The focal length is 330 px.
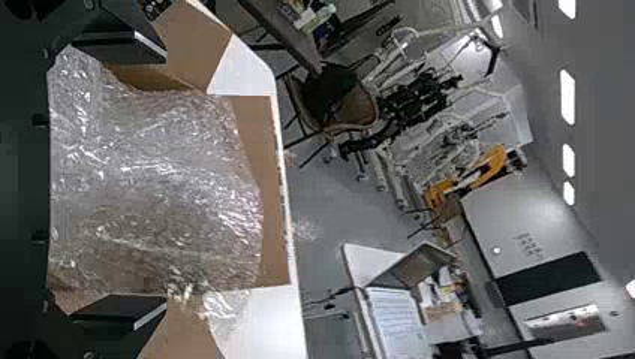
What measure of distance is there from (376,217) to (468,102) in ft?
11.550

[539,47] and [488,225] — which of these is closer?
[539,47]

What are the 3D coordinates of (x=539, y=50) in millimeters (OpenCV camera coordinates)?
(3187, -1881, 4728)

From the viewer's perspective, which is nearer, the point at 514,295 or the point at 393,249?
the point at 393,249

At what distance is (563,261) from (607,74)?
609.9 cm

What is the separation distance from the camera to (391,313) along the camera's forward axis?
1.044 m

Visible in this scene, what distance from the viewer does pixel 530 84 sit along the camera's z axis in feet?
19.219

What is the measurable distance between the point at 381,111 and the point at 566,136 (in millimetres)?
4496

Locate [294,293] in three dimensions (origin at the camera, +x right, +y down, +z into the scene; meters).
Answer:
(-0.047, 0.192, 0.536)

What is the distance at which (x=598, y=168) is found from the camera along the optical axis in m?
5.110

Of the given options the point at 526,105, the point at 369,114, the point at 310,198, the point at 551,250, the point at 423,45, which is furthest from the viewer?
the point at 551,250

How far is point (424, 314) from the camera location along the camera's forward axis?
128.9 centimetres

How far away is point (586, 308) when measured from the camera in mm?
7423

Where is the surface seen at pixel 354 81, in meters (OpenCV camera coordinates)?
(0.196, -0.601, 2.020)

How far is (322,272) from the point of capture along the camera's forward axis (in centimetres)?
229.5

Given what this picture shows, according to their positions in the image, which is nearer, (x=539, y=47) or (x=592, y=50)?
(x=592, y=50)

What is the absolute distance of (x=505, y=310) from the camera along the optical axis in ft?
27.089

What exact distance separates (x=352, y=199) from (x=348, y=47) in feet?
7.805

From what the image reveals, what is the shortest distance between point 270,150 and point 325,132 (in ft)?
5.820

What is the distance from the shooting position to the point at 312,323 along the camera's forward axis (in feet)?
5.987

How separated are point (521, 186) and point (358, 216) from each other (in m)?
7.190

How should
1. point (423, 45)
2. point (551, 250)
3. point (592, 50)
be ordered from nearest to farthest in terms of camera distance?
1. point (592, 50)
2. point (423, 45)
3. point (551, 250)

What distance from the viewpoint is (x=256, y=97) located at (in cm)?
37.8
